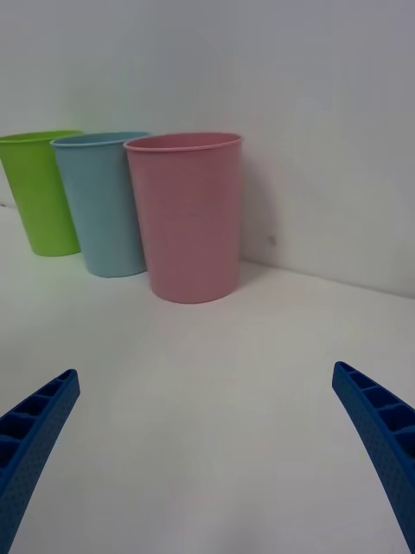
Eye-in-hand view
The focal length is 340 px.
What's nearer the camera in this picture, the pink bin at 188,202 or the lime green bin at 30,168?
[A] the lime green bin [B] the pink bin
[B]
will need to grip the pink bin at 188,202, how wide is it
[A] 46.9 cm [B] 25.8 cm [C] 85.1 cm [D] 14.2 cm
[D]
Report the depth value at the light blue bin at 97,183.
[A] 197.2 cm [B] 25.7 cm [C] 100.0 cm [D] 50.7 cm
[D]
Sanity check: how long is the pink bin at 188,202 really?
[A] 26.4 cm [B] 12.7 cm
[A]
